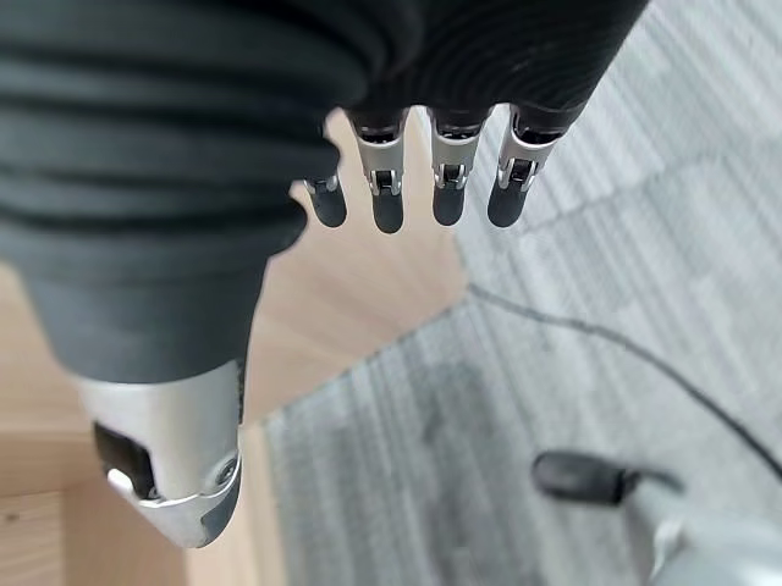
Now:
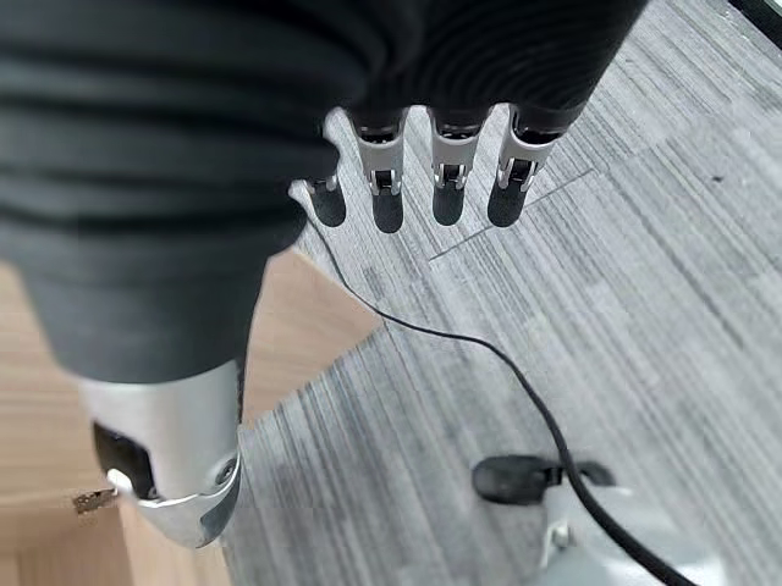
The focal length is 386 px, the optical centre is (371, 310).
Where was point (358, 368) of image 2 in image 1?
[431, 339]
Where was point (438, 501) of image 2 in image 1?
[504, 484]
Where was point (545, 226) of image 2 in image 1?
[650, 210]
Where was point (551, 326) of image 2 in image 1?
[647, 318]
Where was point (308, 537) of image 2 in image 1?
[363, 504]
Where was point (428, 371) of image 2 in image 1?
[504, 352]
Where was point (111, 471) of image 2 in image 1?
on the gripper
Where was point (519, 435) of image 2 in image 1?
[599, 429]
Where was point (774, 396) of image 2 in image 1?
out of view
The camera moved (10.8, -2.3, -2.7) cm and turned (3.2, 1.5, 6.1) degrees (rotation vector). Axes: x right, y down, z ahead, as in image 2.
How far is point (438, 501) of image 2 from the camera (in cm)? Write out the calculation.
Match in image 1: (504, 484)
Lens distortion: small
With the camera's turn undone = (504, 484) rotated by (-3.2, -1.5, -6.1) degrees = (515, 494)
Disparity in x = 515 - 438 = 77 px
Pixels from centre = 515 - 371 = 144 px
Depth = (focal length · move right - pixels from centre · move ahead) / disparity = (386 · 10.8 - 144 · (-2.7)) / 77 = (4168.8 - (-388.8)) / 77 = 4557.6 / 77 = 59.2 cm
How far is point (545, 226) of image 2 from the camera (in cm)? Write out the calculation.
Match in image 1: (650, 210)
Lens distortion: small
With the camera's turn undone = (650, 210) rotated by (-3.2, -1.5, -6.1) degrees = (620, 207)
Disparity in x = 620 - 545 = 75 px
Pixels from centre = 620 - 371 = 249 px
Depth = (focal length · move right - pixels from centre · move ahead) / disparity = (386 · 10.8 - 249 · (-2.7)) / 75 = (4168.8 - (-672.3)) / 75 = 4841.1 / 75 = 64.5 cm
